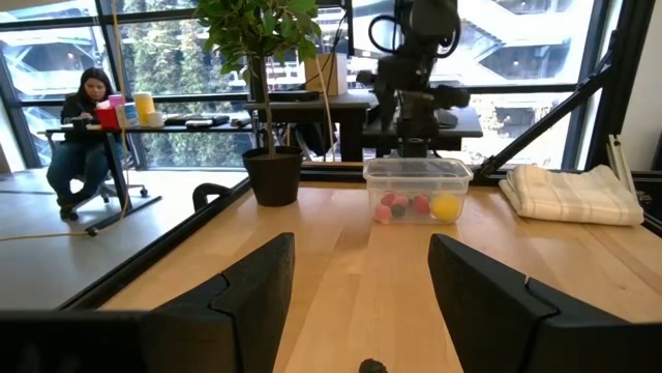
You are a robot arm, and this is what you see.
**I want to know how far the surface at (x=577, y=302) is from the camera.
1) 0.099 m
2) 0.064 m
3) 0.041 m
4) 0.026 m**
2)

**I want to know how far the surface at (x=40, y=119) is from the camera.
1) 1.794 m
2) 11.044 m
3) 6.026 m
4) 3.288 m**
4)

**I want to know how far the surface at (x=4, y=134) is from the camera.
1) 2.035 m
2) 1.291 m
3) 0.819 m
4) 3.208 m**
4)

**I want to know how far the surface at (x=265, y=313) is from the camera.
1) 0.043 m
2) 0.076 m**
2)

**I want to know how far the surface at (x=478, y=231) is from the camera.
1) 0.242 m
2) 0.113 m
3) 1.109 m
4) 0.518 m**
4)

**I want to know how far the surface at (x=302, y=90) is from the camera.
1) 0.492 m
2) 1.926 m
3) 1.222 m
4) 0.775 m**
3)

